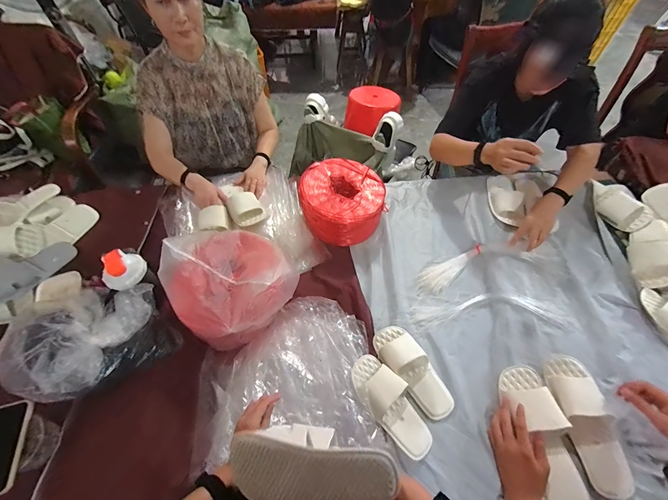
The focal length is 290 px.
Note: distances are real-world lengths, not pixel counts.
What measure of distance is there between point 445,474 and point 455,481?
0.022 m

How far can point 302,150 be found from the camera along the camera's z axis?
4.441ft

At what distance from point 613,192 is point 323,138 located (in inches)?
41.23

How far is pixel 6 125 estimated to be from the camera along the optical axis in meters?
1.234

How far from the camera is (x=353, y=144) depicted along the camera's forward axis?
48.71 inches

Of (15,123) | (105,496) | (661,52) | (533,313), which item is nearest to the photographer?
(105,496)

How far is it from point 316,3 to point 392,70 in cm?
69.5

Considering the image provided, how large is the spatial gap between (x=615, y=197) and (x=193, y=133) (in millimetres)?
1381

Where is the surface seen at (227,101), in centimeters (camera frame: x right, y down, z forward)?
(-36.6, -51.1, 101.2)

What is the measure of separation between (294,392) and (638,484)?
0.708m

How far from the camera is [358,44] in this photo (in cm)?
240.8

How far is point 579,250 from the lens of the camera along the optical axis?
871 mm

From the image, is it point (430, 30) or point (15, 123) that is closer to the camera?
point (15, 123)

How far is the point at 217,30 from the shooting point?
1.745 metres

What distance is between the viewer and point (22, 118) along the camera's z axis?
1.260 m

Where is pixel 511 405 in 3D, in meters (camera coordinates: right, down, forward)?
(0.389, 0.342, 0.646)

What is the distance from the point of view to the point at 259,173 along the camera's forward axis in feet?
3.464

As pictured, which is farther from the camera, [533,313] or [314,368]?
[533,313]

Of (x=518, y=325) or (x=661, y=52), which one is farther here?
(x=661, y=52)

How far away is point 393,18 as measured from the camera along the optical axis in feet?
6.276

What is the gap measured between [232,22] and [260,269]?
5.768 feet

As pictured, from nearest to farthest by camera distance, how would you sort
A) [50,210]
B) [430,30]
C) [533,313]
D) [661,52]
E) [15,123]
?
[533,313]
[50,210]
[661,52]
[15,123]
[430,30]

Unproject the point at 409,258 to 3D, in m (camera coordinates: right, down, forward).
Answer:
(0.228, 0.025, 0.893)
